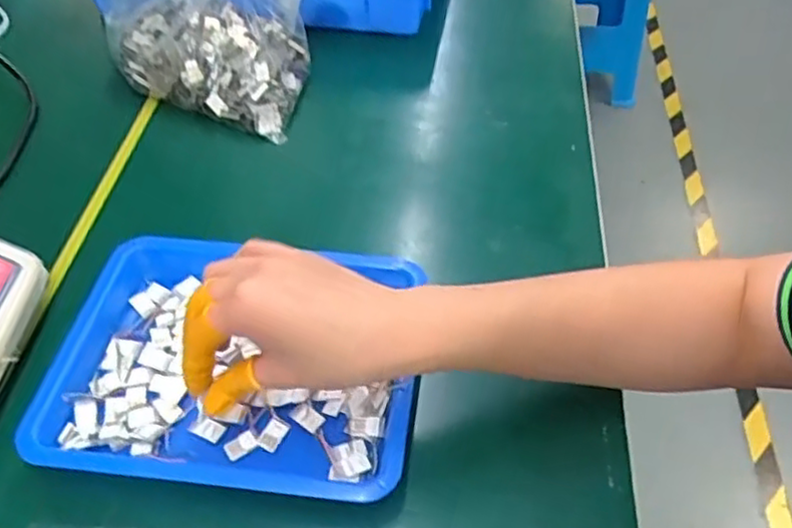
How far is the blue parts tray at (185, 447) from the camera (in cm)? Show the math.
Opposite edges: (55, 356), (417, 398)
Physical span ≈ 22.7 cm
Span in the image = √((417 − 55)² + (398 − 356)²) = 364 px
Focal length ≈ 680 px
Distance = focal length × physical span / span in the image = 680 × 22.7 / 364 = 42.4 cm
